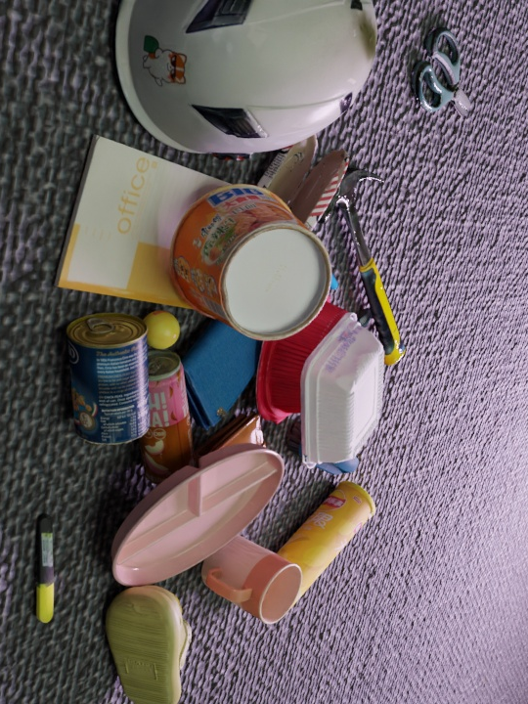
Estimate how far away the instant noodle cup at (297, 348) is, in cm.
113.6
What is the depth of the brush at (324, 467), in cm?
126.6
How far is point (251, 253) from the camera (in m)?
0.858
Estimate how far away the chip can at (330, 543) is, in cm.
131.9
